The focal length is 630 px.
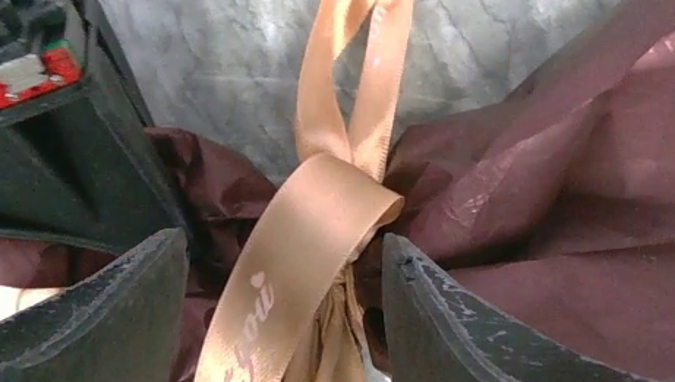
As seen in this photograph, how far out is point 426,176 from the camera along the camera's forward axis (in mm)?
178

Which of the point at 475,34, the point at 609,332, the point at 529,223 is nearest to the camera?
the point at 609,332

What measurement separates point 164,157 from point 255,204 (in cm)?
3.1

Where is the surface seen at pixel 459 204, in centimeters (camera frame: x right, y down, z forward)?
(3.2, 0.3, 17.2)

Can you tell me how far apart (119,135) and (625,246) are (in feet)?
0.436

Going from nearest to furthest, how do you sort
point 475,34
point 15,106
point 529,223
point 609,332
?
point 15,106
point 609,332
point 529,223
point 475,34

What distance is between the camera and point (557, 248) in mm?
174

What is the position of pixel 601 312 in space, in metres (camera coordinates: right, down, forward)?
(0.065, 0.030, 0.159)

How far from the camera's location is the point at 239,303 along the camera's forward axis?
16.5 centimetres

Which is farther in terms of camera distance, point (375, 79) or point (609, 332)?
point (375, 79)

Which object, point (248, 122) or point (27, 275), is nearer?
point (27, 275)

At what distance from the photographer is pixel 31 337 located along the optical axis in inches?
3.24

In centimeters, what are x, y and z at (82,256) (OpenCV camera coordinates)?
(-7.8, 2.0, 19.1)

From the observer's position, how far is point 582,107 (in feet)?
0.552

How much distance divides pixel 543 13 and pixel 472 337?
0.150 metres

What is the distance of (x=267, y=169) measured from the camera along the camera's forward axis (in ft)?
0.746

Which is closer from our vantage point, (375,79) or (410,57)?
(375,79)

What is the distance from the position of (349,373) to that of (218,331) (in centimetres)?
3.9

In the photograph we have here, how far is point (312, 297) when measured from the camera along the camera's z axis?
157mm

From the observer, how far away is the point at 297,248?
6.35 inches

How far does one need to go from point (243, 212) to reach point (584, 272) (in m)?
0.096

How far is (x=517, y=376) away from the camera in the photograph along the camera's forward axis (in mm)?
71

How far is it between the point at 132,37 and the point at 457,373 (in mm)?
195
